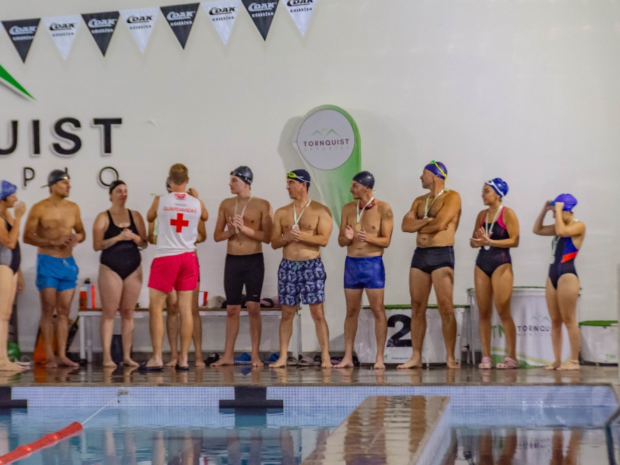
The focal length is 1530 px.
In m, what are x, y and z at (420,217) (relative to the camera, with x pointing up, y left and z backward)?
(0.15, -1.09, -15.13)

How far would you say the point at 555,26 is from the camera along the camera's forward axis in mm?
16962

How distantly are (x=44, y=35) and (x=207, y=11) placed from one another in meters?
2.18

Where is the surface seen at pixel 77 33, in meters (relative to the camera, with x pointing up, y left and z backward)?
(2.44, 2.84, -18.71)

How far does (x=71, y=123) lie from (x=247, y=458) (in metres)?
10.3

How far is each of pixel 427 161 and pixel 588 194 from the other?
6.18ft

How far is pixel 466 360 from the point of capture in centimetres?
1628

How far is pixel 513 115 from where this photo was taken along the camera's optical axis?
17.2 metres

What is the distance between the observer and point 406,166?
1755cm

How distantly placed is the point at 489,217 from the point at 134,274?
3.71 m

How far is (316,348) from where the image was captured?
1764cm

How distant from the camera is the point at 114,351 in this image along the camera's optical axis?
17207mm

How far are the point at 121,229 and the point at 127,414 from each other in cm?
355

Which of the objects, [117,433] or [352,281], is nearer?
[117,433]

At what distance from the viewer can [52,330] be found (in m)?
16.5

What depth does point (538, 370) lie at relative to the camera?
1439cm

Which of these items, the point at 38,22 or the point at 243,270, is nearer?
the point at 243,270

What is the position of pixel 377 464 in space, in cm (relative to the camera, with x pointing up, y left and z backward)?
(-110, -32, -721)

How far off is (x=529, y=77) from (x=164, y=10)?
14.7 ft

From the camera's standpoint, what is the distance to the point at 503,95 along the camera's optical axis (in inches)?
678

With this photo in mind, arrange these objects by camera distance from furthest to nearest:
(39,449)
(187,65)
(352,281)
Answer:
1. (187,65)
2. (352,281)
3. (39,449)

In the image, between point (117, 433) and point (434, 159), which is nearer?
point (117, 433)

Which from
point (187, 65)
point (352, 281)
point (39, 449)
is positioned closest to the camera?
point (39, 449)
